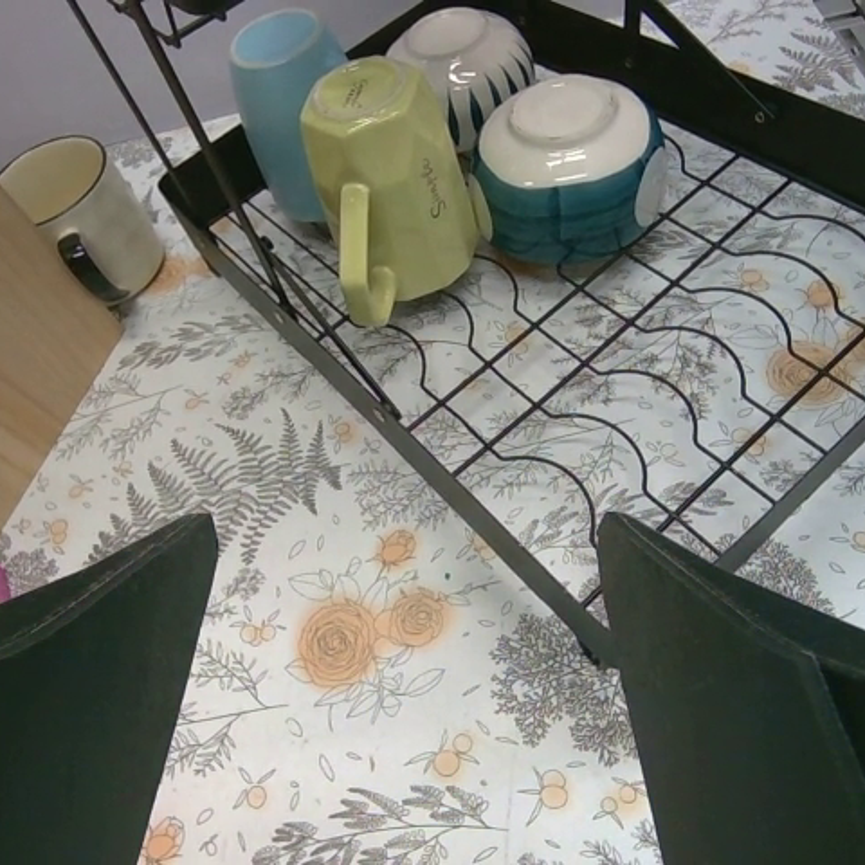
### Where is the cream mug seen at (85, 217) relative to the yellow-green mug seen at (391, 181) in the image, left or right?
Left

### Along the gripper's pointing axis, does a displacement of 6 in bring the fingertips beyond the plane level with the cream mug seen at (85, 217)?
No

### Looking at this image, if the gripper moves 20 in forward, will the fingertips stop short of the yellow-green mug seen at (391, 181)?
No

